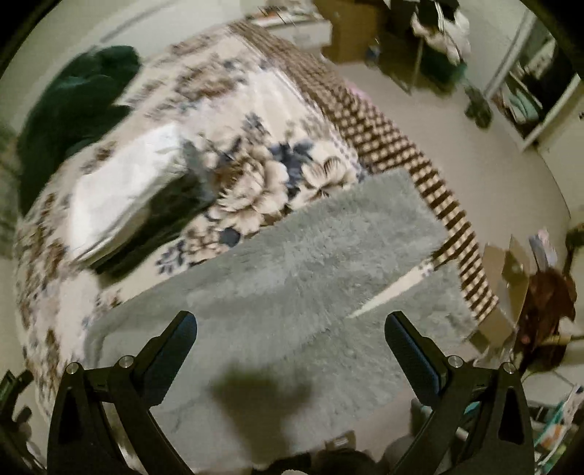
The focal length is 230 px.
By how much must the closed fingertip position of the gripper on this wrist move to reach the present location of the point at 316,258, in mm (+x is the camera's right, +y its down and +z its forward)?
(47, -16, 335)

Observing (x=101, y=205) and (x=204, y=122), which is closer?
(x=101, y=205)

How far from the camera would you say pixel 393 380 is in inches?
16.61

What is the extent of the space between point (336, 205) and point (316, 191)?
56mm

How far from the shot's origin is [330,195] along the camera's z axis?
1.622 ft

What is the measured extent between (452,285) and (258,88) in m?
0.81

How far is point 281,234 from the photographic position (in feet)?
1.57

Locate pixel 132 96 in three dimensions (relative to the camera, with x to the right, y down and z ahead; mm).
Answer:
(-807, -763, 726)

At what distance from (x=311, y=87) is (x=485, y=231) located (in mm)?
1216

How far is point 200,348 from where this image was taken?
425 mm

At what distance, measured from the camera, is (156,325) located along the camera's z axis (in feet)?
1.45

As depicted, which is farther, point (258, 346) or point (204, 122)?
point (204, 122)

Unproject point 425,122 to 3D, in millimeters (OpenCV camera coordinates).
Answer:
(899, -850, 1180)

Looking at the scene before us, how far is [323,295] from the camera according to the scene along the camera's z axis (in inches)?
17.50

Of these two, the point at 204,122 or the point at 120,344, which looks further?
the point at 204,122

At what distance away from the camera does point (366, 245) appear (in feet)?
1.52

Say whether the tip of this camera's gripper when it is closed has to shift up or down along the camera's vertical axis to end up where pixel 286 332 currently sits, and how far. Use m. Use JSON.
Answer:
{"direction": "down", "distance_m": 0.131}

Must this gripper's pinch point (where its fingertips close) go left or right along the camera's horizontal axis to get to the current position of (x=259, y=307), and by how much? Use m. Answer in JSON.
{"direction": "left", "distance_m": 0.068}

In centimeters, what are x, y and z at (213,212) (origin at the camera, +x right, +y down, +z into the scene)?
(-18.5, -8.1, 50.2)

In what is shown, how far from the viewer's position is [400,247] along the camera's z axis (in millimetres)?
457

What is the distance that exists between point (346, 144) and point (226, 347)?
1.819ft

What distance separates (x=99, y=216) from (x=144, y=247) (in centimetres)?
13.9

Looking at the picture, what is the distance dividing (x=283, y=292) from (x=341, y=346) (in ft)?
0.55

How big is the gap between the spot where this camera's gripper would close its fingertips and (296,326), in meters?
0.32

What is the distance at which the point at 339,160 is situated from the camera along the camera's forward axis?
51.7 centimetres
